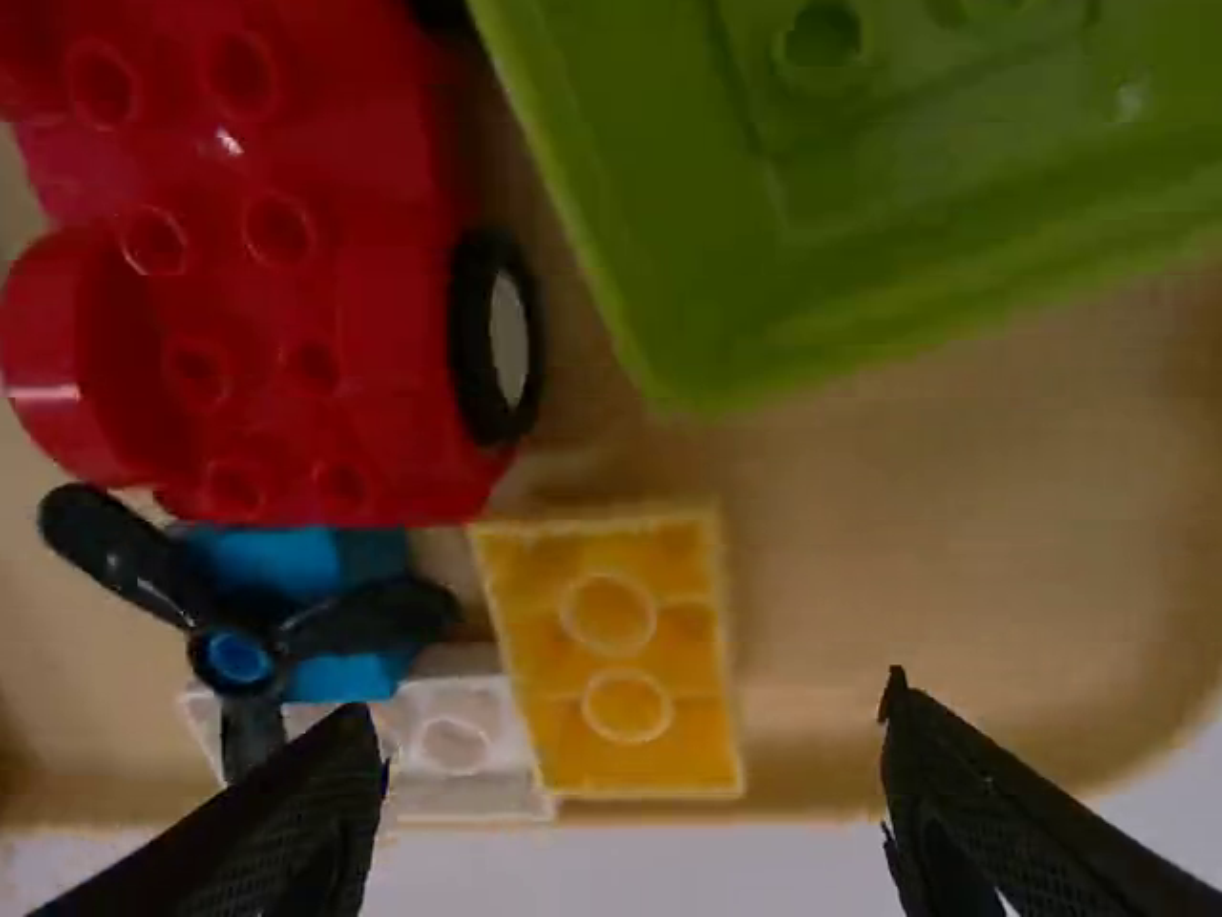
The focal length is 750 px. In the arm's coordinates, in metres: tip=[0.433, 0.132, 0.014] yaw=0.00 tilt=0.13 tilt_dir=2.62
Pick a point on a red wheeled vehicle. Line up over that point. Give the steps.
Red wheeled vehicle: pixel (363, 344)
Going straight down, the gripper lands at: (640, 679)
Error right in the image ≈ -0.030 m
Error up in the image ≈ 0.049 m
Image right, in the arm's axes = (cos(yaw), sin(yaw)) = (cos(0.00), sin(0.00)) = (1.000, 0.000)
Image up, in the arm's axes = (-sin(yaw), cos(yaw)) = (0.000, 1.000)
Move = error right * image right + error up * image up = -0.030 * (1.000, 0.000) + 0.049 * (0.000, 1.000) = (-0.030, 0.049) m
Target = tip + move = (0.433, 0.132) + (-0.030, 0.049) = (0.403, 0.181) m
Distance to move = sqrt((-0.030)^2 + 0.049^2) = 0.057 m
Already lined up (within 0.02 m)? 0.057 >= 0.02, so no
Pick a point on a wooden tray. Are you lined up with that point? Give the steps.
Wooden tray: pixel (955, 516)
Going straight down, the gripper lands at: (640, 679)
Error right in the image ≈ 0.045 m
Error up in the image ≈ 0.018 m
Image right, in the arm's axes = (cos(yaw), sin(yaw)) = (cos(0.00), sin(0.00)) = (1.000, 0.000)
Image up, in the arm's axes = (-sin(yaw), cos(yaw)) = (0.000, 1.000)
Move = error right * image right + error up * image up = 0.045 * (1.000, 0.000) + 0.018 * (0.000, 1.000) = (0.045, 0.018) m
Target = tip + move = (0.433, 0.132) + (0.045, 0.018) = (0.478, 0.150) m
Distance to move = sqrt(0.045^2 + 0.018^2) = 0.048 m
Lined up (within 0.02 m)? 0.048 >= 0.02, so no
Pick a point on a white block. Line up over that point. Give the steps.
White block: pixel (459, 736)
Going straight down, the gripper lands at: (640, 679)
Error right in the image ≈ -0.033 m
Error up in the image ≈ -0.025 m
Image right, in the arm's axes = (cos(yaw), sin(yaw)) = (cos(0.00), sin(0.00)) = (1.000, 0.000)
Image up, in the arm's axes = (-sin(yaw), cos(yaw)) = (0.000, 1.000)
Move = error right * image right + error up * image up = -0.033 * (1.000, 0.000) + (-0.025) * (0.000, 1.000) = (-0.033, -0.025) m
Target = tip + move = (0.433, 0.132) + (-0.033, -0.025) = (0.400, 0.107) m
Distance to move = sqrt((-0.033)^2 + (-0.025)^2) = 0.041 m
Already lined up (within 0.02 m)? 0.041 >= 0.02, so no
